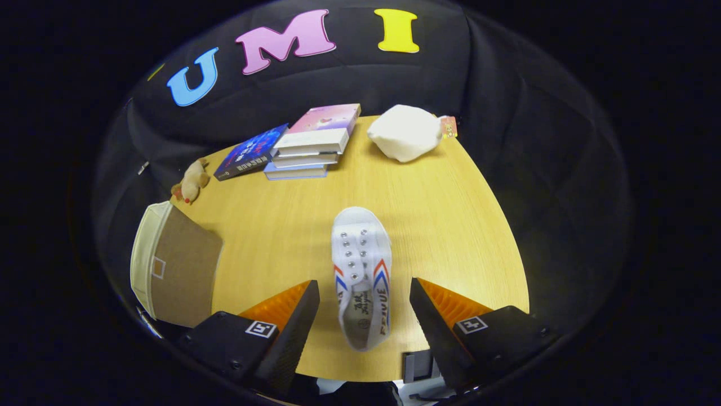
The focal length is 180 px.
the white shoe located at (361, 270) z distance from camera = 22 cm.
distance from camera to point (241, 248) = 32 cm.
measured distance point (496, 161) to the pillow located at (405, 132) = 58 cm.
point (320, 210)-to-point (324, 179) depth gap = 5 cm.
